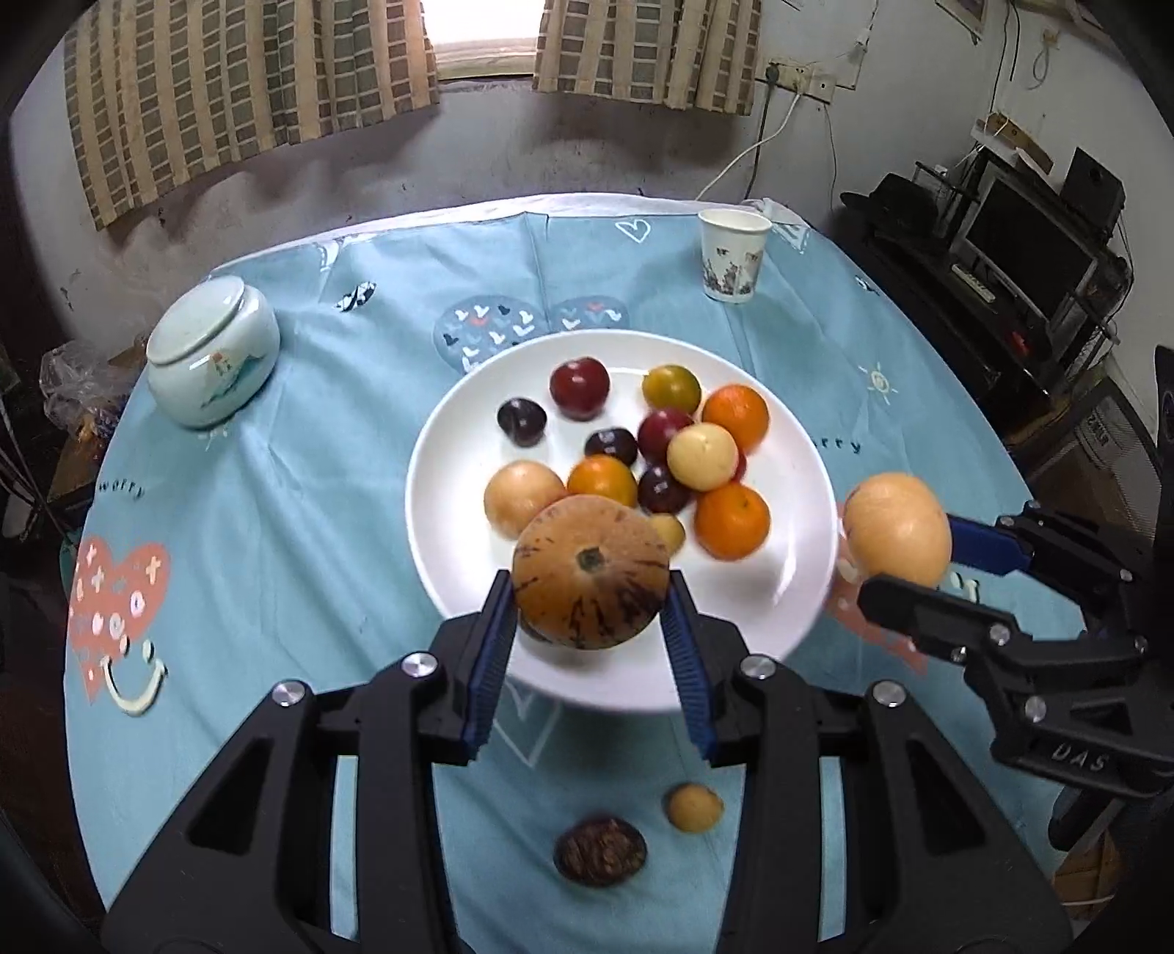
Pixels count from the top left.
quick depth q: does the paper cup need to go farther from the cam or closer to the cam to get to the white plate located at 772,591?
Answer: closer
Does the dark wrinkled round fruit located at 613,442 have to move farther from or closer to the camera to get to the brown speckled melon?
Answer: closer
Relative position in the image: is the brown speckled melon right or left of the white plate located at 772,591?
Answer: left
Going by the picture alone, is the dark wrinkled round fruit located at 613,442 up or down from the white plate located at 772,591? One word.
Answer: up
If someone slid the paper cup over to the brown speckled melon, would it travel up or down in the frame?
Answer: down
